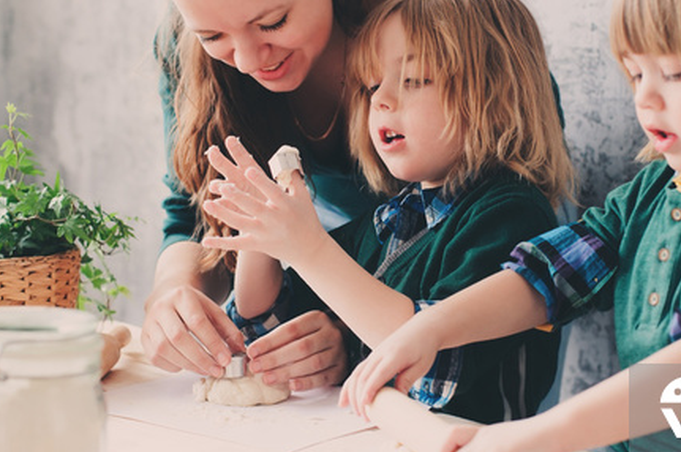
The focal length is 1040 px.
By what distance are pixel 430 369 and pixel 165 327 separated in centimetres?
35

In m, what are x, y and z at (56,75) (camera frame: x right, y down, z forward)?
(-0.81, -0.43, 2.98)

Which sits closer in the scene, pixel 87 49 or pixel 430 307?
pixel 430 307

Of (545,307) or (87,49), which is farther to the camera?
(87,49)

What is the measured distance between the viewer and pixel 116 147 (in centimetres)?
279

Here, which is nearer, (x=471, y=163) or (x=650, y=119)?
(x=650, y=119)

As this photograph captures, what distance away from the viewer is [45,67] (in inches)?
119

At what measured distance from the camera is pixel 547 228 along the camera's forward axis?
1.29 metres

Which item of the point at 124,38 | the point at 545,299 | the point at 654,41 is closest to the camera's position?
the point at 654,41

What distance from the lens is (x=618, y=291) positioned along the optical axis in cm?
121

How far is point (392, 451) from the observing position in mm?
957

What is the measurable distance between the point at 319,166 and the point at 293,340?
46 centimetres

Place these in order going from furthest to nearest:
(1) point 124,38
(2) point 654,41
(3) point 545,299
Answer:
(1) point 124,38
(3) point 545,299
(2) point 654,41

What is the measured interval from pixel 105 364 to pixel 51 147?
189 centimetres

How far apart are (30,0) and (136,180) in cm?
74

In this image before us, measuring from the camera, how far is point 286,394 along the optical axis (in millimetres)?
1219

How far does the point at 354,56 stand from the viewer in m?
1.38

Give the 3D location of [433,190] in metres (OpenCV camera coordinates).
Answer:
(0.12, -0.05, 1.36)

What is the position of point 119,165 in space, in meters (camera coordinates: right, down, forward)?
(-0.59, -0.16, 2.78)

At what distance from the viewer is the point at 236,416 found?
1151mm

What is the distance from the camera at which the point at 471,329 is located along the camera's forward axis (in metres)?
1.14

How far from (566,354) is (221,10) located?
2.66ft

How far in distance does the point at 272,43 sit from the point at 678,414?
747mm
